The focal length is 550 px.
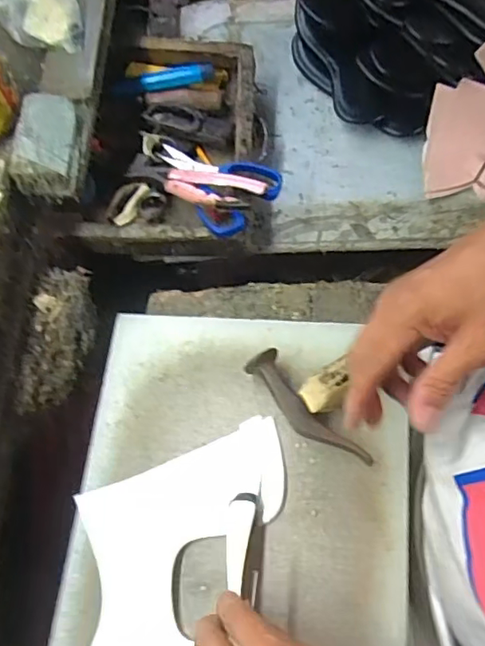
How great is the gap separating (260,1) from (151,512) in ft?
2.58

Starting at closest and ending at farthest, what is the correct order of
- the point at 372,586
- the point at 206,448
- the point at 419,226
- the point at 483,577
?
the point at 483,577, the point at 372,586, the point at 206,448, the point at 419,226

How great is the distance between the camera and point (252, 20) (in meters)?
0.87

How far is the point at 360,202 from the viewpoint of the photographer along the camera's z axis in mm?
713

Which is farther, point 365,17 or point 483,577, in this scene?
point 365,17

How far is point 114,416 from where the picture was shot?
1.640ft

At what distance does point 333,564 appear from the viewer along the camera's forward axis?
1.379ft

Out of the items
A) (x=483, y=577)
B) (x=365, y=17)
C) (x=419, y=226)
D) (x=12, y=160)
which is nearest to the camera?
(x=483, y=577)

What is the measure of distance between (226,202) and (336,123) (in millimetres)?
241

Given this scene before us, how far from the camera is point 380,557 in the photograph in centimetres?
42.0

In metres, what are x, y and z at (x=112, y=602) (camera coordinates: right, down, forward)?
(-0.102, 0.221, 0.416)

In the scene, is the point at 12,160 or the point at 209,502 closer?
the point at 209,502

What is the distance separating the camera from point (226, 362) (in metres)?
0.51

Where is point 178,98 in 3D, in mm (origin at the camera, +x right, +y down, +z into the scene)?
(-79, -278, 732)

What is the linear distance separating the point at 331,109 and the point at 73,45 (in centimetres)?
33.4

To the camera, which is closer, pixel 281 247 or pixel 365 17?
pixel 281 247

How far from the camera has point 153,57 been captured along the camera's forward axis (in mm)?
754

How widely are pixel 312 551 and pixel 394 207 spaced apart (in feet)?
1.47

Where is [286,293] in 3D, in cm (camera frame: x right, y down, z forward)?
(4.6, -2.6, 55.8)

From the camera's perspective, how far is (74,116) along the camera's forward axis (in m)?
0.59

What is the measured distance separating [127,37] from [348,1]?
44.1 centimetres

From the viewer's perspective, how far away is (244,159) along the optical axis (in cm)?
68.2

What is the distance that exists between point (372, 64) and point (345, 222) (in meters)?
0.20
